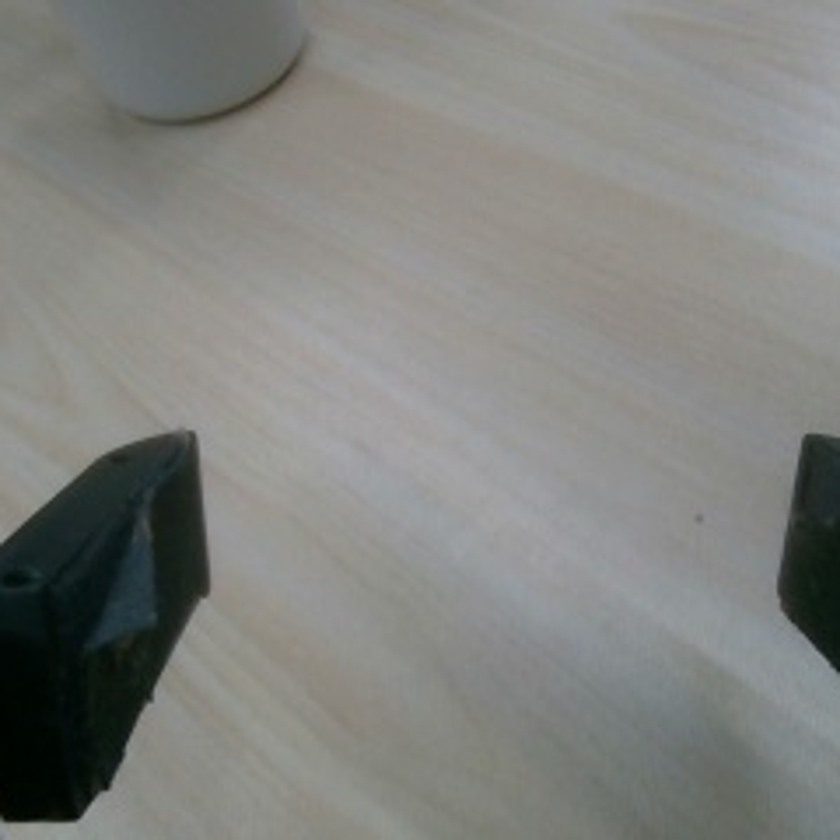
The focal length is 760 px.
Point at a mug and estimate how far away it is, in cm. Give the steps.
Location: (183, 57)
Edges: (85, 61), (292, 61)
Size in the image = 292 − 85 = 207 px
True size ≈ 6.3 cm
Depth = focal length × true size / size in the image = 760 × 6.3 / 207 = 23.1 cm
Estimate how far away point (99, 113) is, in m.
0.250
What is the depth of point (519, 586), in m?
0.144
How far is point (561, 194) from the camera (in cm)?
19.7
